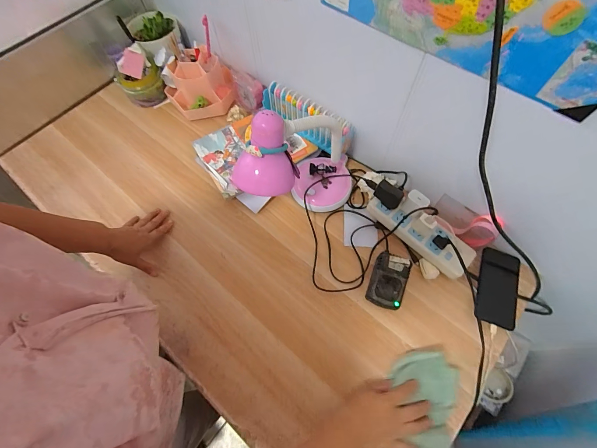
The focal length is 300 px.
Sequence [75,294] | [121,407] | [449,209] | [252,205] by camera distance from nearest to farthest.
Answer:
[121,407]
[75,294]
[449,209]
[252,205]

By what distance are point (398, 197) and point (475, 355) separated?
1.073 ft

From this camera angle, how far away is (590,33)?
31.3 cm

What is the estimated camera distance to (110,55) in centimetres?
86.7

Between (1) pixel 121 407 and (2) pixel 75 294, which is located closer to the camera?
(1) pixel 121 407

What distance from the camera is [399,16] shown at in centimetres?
43.2

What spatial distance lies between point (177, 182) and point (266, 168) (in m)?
0.33

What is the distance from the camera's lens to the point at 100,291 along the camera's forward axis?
1.054 ft

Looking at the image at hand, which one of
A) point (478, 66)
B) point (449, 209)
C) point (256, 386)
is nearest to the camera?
point (478, 66)

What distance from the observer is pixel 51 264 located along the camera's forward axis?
30.5 cm

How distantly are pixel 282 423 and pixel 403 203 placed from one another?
48.0 cm

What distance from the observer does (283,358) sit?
562 millimetres

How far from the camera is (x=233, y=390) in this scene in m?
0.54

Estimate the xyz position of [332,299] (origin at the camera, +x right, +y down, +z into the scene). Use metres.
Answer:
(0.069, 0.154, 0.605)

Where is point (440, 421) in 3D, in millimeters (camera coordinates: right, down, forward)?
(241, 333, 500)

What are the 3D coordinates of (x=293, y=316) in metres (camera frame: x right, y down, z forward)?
(-0.010, 0.187, 0.596)

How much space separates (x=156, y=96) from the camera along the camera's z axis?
0.83 m

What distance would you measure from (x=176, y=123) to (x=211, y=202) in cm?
28.3

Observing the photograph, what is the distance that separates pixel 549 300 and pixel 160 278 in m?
0.83

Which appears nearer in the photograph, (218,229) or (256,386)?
(256,386)

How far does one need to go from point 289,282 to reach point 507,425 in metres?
0.60

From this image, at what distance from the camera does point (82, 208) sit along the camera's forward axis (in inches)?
28.32

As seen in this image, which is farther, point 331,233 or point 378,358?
point 331,233
